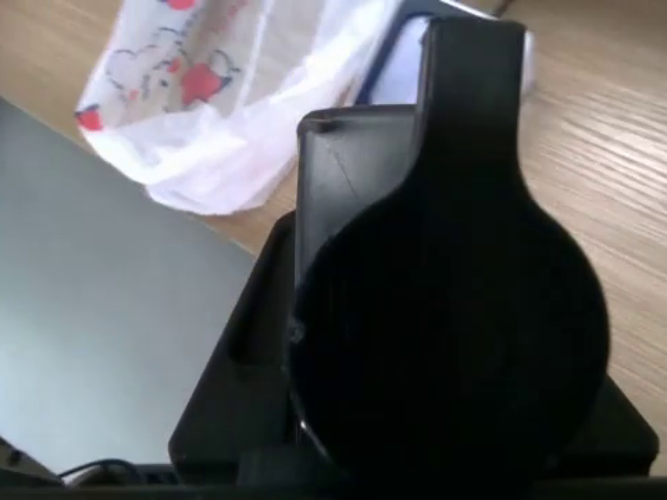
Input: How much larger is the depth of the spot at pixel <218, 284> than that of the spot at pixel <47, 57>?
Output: roughly 76.5 cm
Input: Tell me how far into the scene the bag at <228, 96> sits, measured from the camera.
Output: roughly 42.0 cm
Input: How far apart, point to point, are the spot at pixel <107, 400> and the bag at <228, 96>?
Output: roughly 128.9 cm
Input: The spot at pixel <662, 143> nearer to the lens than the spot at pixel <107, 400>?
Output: yes
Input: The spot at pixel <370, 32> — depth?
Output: roughly 32.5 cm
